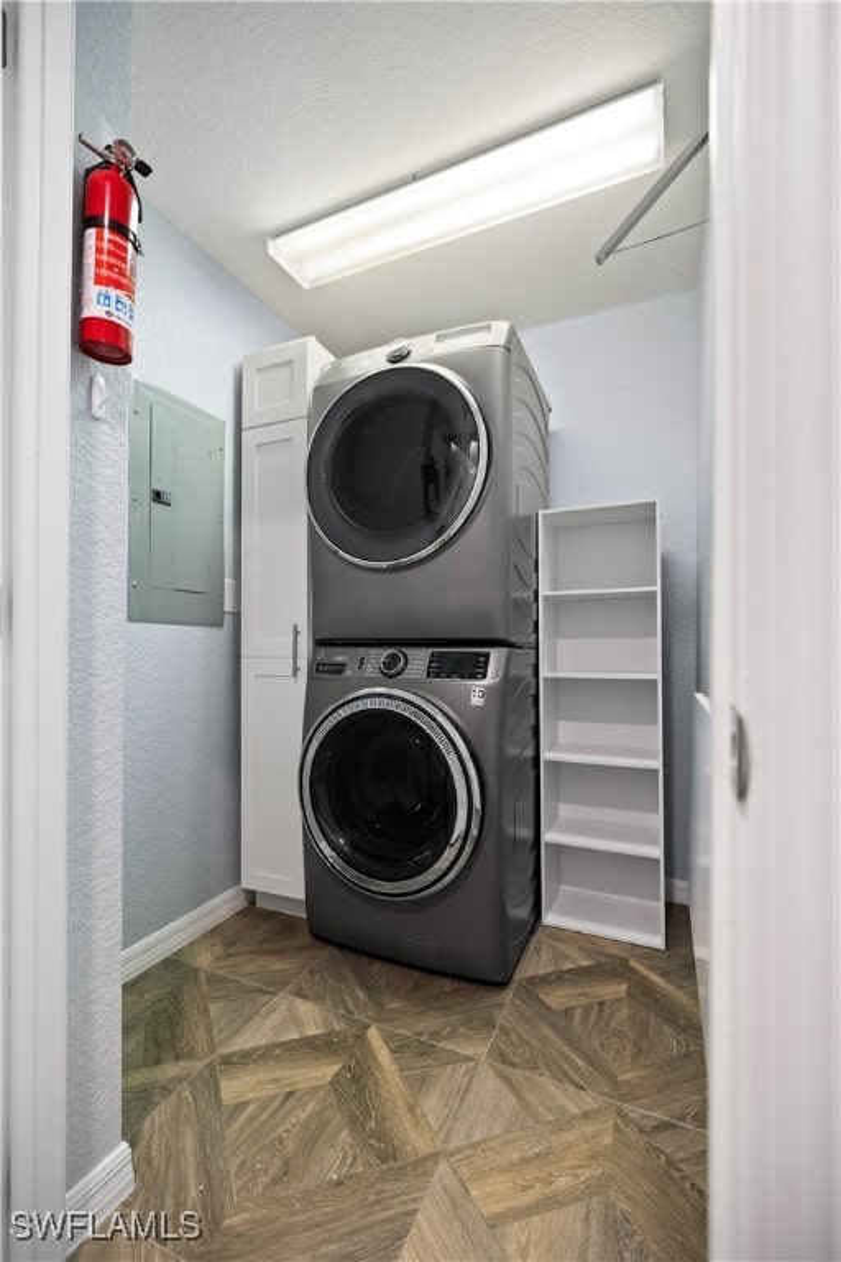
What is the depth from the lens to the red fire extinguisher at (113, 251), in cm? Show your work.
Opposite edges: (117, 139), (113, 365)
True size parallel to the image plane ~ 37.3 cm
Size in the image = sqrt((117 - 113)**2 + (365 - 139)**2) = 226 px
Focal length ~ 560 px
Depth = focal length * true size / size in the image = 560 * 37.3 / 226 = 92.4 cm
